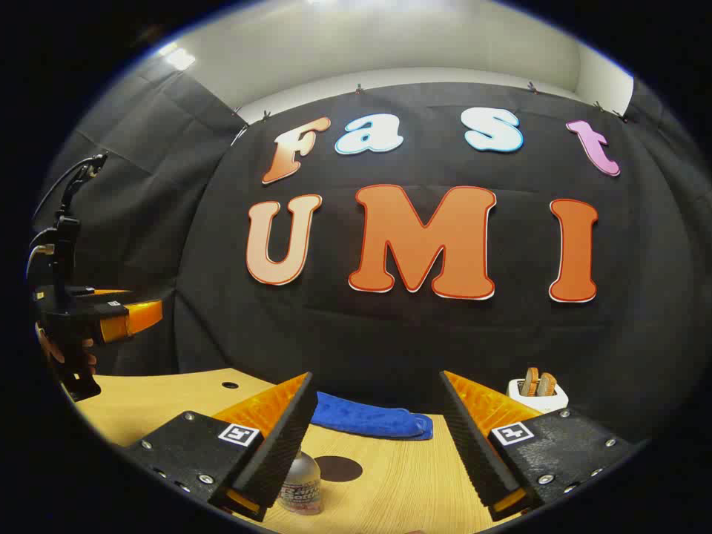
What is the distance between the camera and the spot at (285,360)?
=> Around 541 mm.
Do you think the spot at (456,316) or the spot at (296,345) is closer to the camera?
=> The spot at (456,316).
Not the pixel distance, the real one: how far is the spot at (456,316) from the spot at (290,313)?
=> Around 392 mm.
